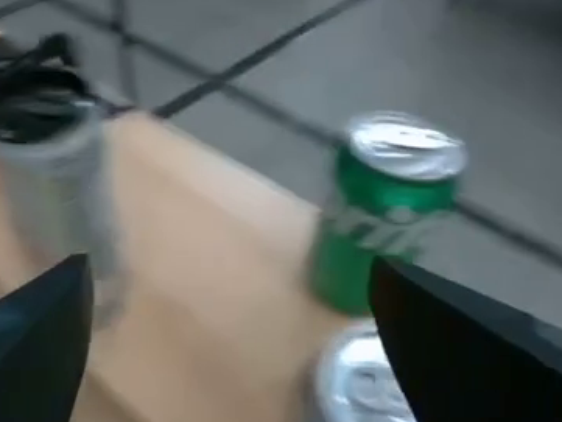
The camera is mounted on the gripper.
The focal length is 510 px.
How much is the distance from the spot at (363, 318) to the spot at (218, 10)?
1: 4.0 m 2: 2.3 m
2
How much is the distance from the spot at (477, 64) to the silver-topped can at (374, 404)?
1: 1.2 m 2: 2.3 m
2
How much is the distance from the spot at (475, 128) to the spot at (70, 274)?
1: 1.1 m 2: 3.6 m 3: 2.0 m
3
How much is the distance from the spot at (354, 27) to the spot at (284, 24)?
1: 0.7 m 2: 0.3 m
2
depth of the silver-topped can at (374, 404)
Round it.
0.2 m
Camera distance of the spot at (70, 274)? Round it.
0.1 m
